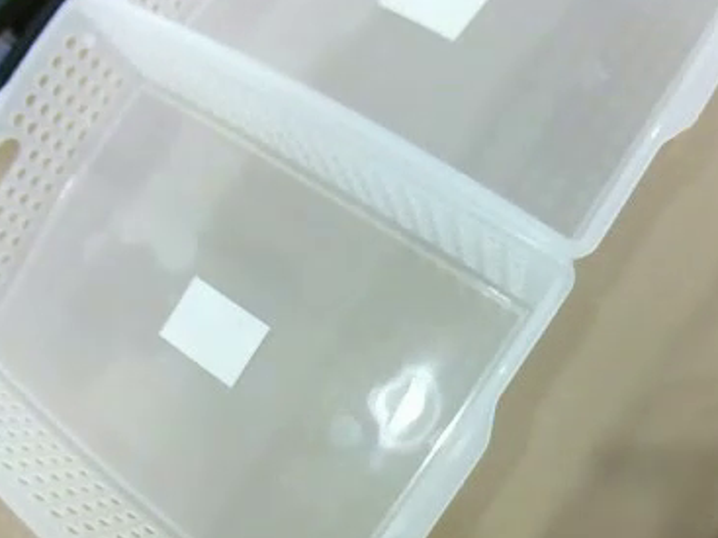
Prompt: How wide must the gripper open to fit around the white label at x=208, y=327? A rough figure will do.
Response: Looks like 35mm.

Prompt: Give the depth of the white label at x=208, y=327 relative to the camera. A rough figure will do.
Response: It's roughly 340mm from the lens.

